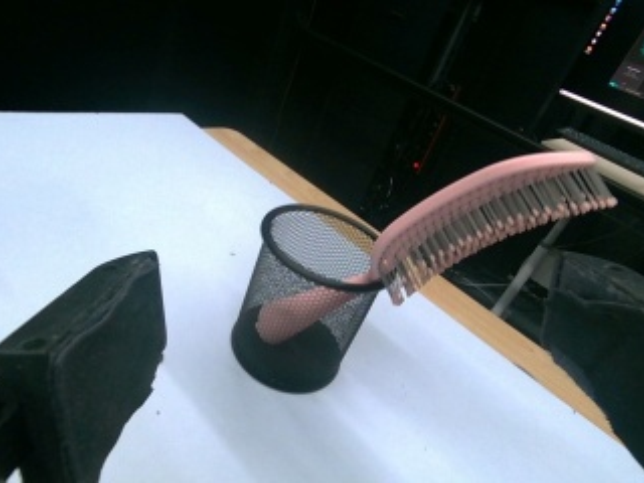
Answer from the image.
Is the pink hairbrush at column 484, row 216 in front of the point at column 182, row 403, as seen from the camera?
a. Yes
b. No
a.

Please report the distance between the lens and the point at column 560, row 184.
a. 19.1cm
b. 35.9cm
a.

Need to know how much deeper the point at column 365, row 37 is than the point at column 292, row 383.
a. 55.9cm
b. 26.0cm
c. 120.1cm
c.

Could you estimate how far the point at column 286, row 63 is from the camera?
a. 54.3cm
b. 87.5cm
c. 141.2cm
c.

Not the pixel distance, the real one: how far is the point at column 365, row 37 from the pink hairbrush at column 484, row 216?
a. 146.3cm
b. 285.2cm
a.

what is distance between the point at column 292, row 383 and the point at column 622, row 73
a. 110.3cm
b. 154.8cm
b.

